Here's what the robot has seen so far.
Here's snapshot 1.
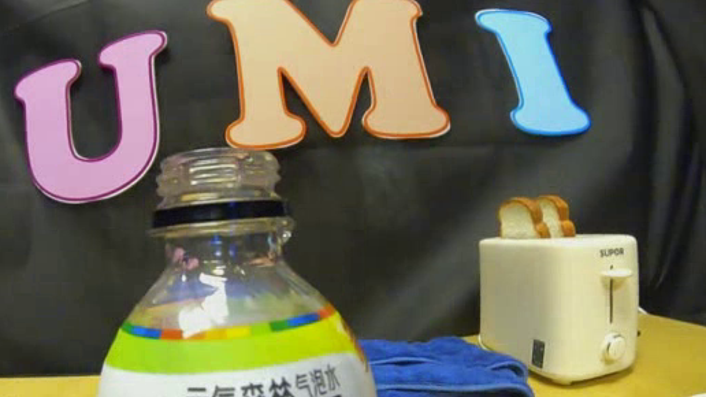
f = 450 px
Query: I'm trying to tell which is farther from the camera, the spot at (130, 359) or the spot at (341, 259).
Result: spot at (341, 259)
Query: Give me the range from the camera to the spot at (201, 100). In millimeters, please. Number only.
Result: 676
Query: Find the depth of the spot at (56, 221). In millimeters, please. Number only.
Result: 637
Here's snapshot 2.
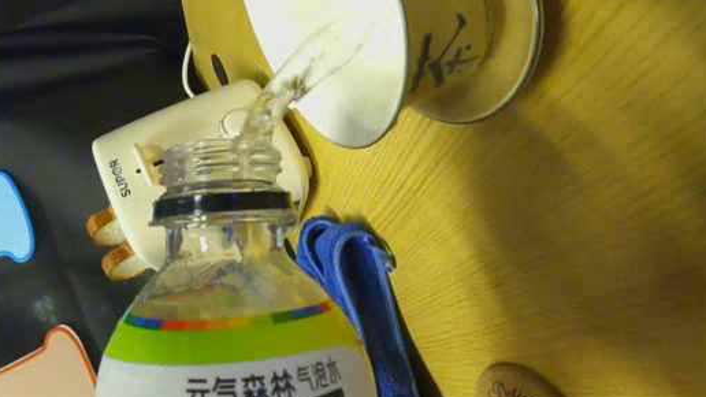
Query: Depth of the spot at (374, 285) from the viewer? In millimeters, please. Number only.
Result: 338
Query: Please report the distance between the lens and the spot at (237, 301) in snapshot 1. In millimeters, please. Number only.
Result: 77
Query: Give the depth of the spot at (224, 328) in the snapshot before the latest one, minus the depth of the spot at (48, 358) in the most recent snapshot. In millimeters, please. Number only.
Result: -428
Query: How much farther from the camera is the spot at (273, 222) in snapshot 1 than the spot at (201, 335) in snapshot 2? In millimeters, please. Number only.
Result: 22
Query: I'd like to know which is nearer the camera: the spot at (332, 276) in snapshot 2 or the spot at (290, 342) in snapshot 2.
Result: spot at (290, 342) in snapshot 2
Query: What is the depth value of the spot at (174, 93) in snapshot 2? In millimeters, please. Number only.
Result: 702
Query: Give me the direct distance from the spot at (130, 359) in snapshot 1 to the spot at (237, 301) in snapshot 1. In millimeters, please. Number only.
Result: 24
